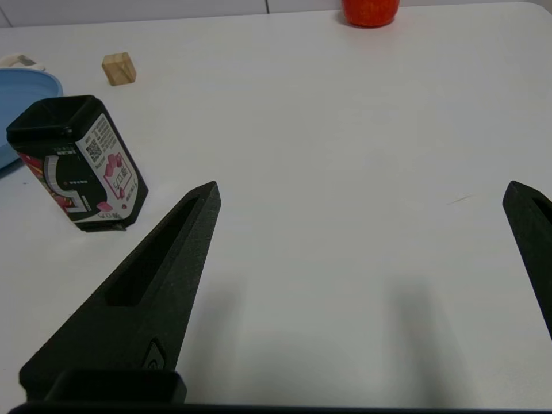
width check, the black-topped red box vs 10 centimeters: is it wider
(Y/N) N.
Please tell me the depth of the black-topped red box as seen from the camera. Approximately 21.7 centimeters.
